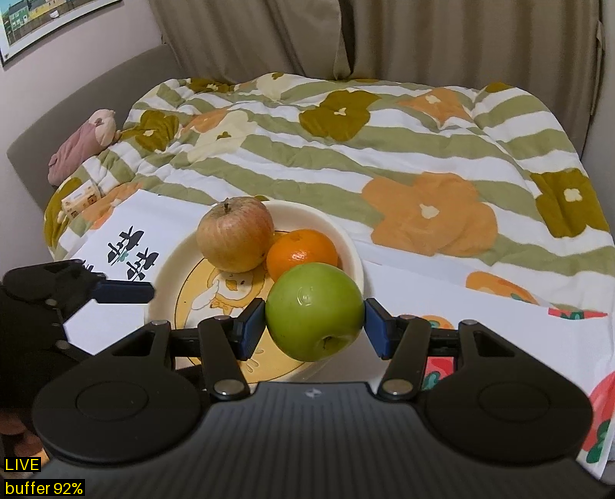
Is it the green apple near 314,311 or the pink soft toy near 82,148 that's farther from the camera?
The pink soft toy lies farther out.
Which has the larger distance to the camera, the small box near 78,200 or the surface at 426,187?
The small box near 78,200 is further away.
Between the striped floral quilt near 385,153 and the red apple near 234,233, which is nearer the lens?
the red apple
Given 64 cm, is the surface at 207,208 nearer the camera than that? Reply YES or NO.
YES
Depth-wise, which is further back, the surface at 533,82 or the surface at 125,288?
The farther one is the surface at 533,82.
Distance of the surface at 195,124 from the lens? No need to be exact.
The depth is 102 cm.
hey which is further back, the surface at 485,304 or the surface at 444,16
The surface at 444,16 is further away.
